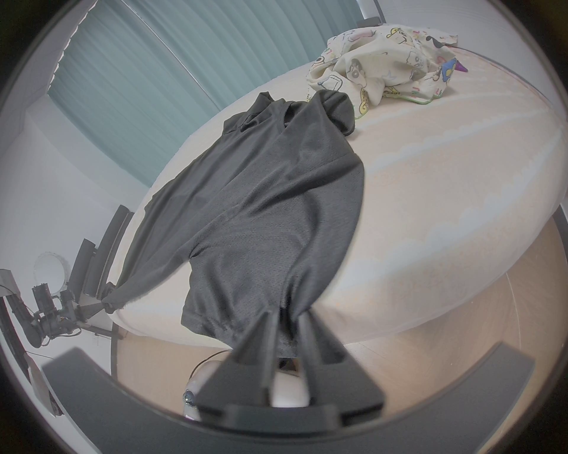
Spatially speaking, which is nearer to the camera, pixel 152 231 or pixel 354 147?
pixel 354 147

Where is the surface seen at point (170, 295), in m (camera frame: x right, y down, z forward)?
(-0.167, 0.100, 0.183)

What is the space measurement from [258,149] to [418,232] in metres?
0.247

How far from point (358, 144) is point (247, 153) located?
0.598 ft

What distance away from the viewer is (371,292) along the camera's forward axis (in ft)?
0.252

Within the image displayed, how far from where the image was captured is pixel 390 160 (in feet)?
0.352

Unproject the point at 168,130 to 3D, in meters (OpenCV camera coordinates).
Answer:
(-1.321, -1.108, 1.308)

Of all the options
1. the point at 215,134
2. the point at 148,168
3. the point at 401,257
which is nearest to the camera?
the point at 401,257

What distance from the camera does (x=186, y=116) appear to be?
4.044 ft

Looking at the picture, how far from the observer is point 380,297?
7.4cm

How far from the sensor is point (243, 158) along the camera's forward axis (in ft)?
0.818

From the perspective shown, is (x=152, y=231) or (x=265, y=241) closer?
(x=265, y=241)

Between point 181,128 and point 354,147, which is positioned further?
point 181,128

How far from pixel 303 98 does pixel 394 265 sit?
36.3cm

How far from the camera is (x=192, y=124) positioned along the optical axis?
4.324 ft

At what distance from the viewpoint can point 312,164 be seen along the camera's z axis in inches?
5.54

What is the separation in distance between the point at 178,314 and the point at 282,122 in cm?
33.2

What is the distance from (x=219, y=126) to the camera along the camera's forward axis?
0.536 metres

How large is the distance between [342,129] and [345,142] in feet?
0.048

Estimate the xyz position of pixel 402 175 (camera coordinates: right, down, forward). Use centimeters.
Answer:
(9.1, -4.0, 9.6)

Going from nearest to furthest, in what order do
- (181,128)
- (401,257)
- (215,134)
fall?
(401,257), (215,134), (181,128)

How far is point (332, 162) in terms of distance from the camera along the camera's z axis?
0.132 m

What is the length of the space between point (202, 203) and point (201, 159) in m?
0.207
